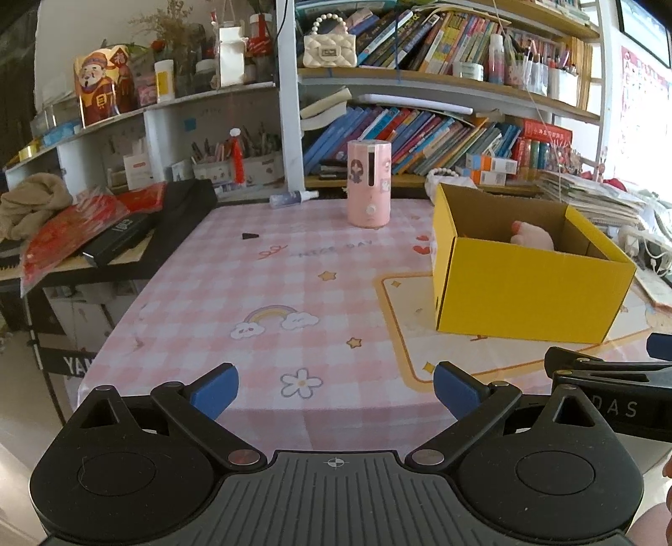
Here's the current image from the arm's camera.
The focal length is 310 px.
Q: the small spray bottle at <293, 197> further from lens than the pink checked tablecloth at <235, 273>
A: Yes
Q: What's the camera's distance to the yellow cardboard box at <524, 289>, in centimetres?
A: 28.4 centimetres
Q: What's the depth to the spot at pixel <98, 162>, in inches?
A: 34.7 inches
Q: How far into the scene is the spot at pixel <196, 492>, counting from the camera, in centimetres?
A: 4.6 centimetres
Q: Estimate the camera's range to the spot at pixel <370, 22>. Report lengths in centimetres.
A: 57.6 centimetres
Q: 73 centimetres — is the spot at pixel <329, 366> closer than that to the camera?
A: Yes
